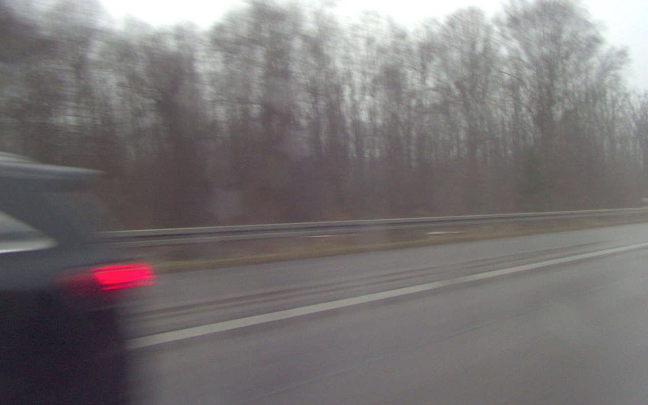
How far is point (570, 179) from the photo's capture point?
1856 inches

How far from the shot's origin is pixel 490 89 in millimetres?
59960

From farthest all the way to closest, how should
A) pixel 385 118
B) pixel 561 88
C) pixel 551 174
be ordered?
pixel 561 88
pixel 551 174
pixel 385 118

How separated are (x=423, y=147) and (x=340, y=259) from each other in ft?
152

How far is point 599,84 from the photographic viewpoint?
178ft

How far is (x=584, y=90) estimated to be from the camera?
50154 mm

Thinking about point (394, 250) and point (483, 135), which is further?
point (483, 135)

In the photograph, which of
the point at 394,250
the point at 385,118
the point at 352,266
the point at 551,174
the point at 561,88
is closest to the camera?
the point at 352,266

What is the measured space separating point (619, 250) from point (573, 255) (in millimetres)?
1973

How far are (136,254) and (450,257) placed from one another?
8.53m

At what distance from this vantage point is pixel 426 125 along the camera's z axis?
54725mm

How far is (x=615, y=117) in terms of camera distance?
4956cm

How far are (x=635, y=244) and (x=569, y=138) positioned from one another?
121 feet

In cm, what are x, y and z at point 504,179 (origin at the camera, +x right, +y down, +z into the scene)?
(1834, -226, 5046)

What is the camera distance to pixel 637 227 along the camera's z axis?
861 inches

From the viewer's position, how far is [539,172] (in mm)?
45659

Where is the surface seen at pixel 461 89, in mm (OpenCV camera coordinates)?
(16107, -12759, 57711)

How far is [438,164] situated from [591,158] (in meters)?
15.2

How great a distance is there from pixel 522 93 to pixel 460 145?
846 centimetres

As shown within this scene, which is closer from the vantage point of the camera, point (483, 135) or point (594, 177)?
point (594, 177)

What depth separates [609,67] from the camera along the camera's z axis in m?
53.7

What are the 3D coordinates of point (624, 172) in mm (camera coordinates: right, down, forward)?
(38958, -3804, 64478)

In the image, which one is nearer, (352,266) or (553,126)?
(352,266)
